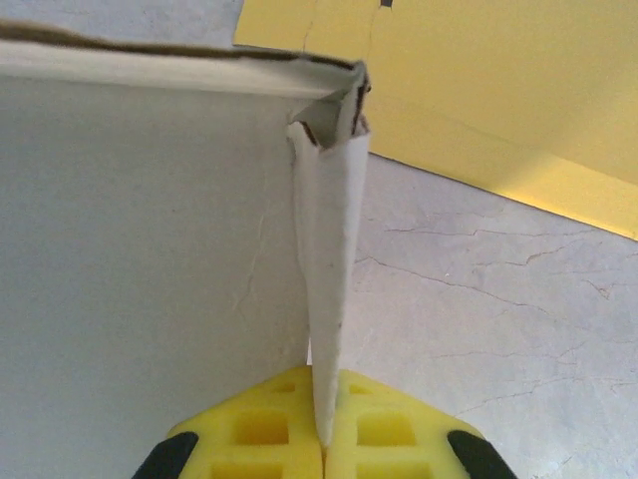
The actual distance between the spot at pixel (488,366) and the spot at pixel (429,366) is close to 0.033 m.
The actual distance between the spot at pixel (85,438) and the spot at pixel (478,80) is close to 0.221 m.
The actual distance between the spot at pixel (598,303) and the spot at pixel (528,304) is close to 0.049 m.
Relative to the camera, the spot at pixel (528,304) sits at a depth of 0.201 m.
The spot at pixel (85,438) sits 0.127 m from the camera.
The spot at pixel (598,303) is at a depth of 0.215 m.
